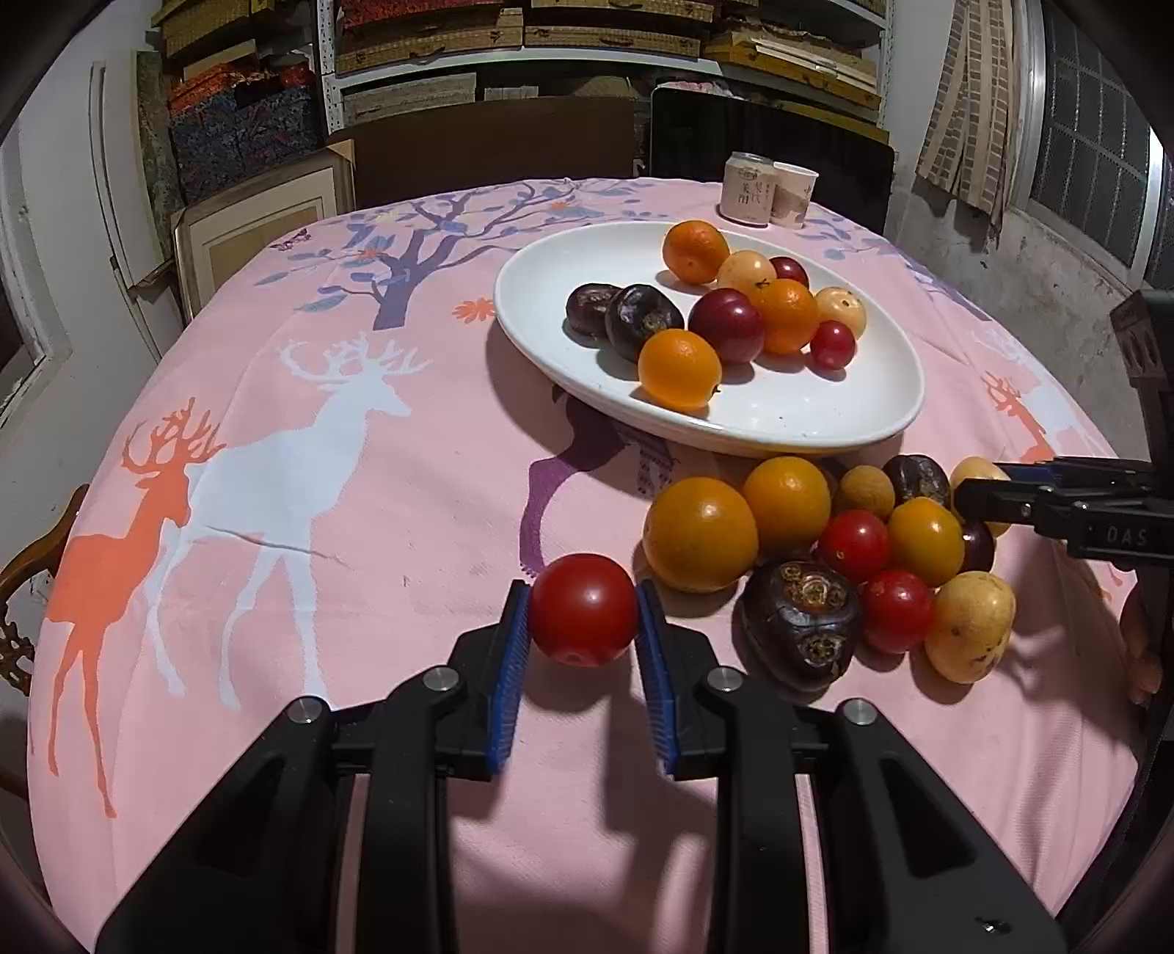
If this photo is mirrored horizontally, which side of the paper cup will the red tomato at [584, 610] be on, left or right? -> right
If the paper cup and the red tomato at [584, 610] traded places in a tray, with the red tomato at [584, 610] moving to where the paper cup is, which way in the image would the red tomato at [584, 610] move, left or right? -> right
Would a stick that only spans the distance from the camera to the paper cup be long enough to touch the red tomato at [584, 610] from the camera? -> yes
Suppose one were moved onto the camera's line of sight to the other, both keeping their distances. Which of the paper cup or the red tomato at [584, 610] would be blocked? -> the paper cup
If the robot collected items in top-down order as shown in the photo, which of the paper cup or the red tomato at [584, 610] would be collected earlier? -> the paper cup
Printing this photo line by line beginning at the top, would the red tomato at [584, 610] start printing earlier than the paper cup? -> no
